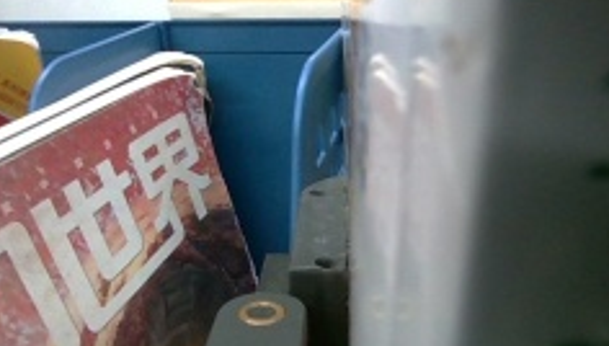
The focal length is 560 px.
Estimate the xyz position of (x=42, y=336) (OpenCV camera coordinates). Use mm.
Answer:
(-65, 41, 142)

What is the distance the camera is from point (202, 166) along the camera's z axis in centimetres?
22.0

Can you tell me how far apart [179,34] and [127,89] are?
57mm

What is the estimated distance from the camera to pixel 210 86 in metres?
0.247

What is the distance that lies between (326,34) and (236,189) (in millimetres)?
82

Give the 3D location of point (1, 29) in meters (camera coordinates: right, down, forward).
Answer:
(-0.125, -0.059, 0.244)

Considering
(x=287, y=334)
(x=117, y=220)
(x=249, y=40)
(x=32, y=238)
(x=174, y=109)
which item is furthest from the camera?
(x=249, y=40)

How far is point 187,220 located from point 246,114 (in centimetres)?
6.2

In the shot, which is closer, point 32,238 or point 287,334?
point 287,334

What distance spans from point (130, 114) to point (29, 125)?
3.1cm

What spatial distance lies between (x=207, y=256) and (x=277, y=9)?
1250mm

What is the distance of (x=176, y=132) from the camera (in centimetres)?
20.8

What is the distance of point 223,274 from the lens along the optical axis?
0.739 ft

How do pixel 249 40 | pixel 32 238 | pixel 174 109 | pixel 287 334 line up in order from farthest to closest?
pixel 249 40
pixel 174 109
pixel 32 238
pixel 287 334

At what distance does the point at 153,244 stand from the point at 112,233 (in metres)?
0.019

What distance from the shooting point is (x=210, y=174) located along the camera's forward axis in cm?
22.4

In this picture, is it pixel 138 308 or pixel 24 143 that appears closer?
pixel 24 143

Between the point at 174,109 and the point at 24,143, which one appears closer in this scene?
the point at 24,143

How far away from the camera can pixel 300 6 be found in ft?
4.471

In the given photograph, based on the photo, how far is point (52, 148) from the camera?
0.153 m

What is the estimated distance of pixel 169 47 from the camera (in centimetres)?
24.3

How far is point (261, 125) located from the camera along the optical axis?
0.248 meters

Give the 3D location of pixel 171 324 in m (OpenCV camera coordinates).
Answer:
(-0.044, 0.051, 0.190)
